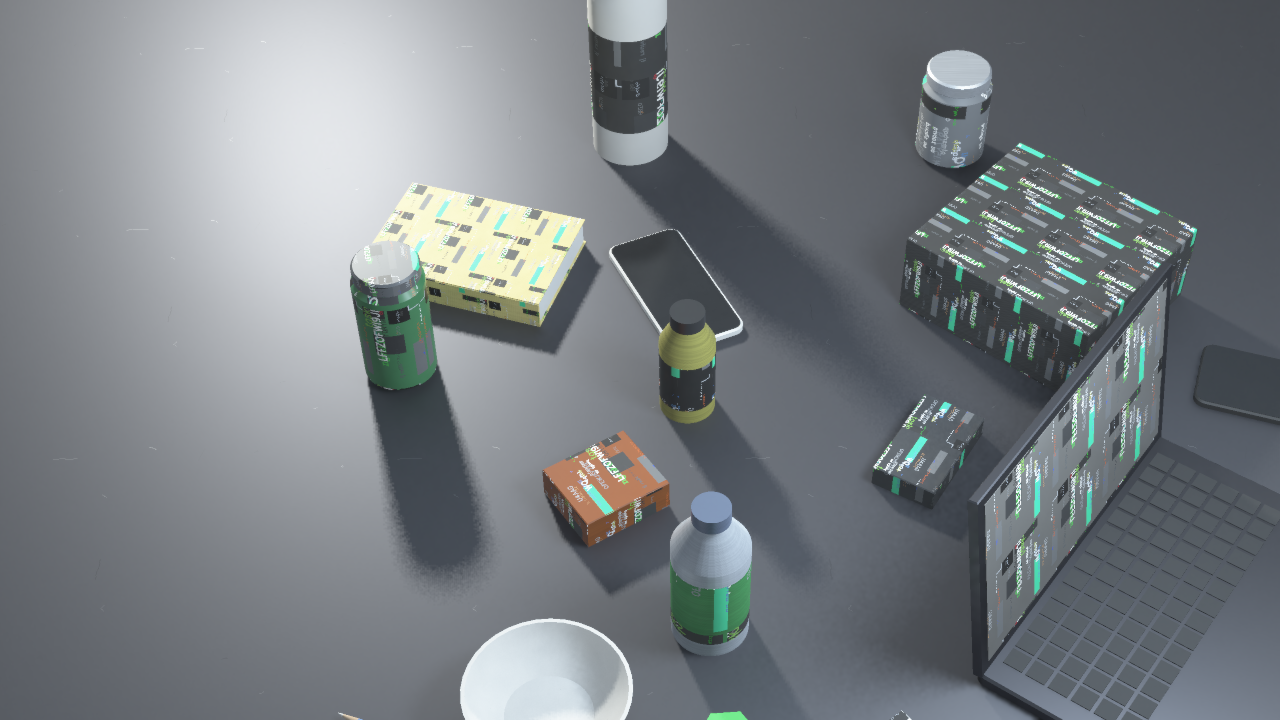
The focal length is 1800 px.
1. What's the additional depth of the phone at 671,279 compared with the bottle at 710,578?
About 1.2 feet.
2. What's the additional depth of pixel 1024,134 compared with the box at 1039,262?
About 0.8 feet.
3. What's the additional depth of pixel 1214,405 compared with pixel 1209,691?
About 0.7 feet.
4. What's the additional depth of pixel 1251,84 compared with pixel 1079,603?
About 1.6 feet.
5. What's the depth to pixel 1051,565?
4.6 feet.
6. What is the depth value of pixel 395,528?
I'd estimate 4.9 feet.
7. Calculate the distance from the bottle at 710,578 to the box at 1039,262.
Roughly 1.5 feet.
